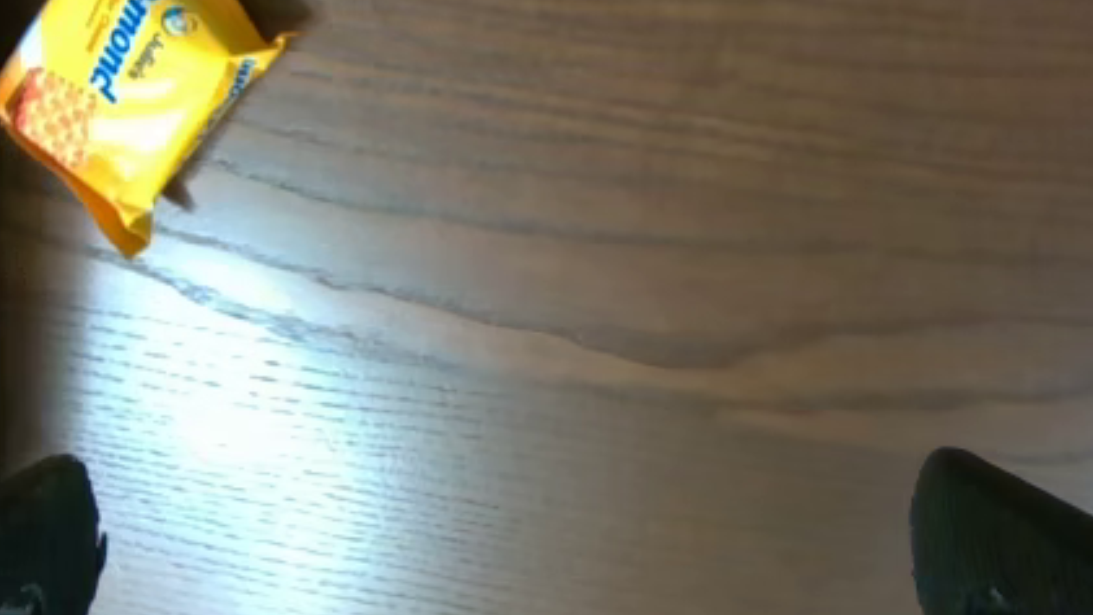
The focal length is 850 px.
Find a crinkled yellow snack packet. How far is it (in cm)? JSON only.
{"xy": [144, 53], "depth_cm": 21.4}
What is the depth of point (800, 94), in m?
0.226
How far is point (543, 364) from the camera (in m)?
0.254
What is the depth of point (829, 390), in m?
0.248
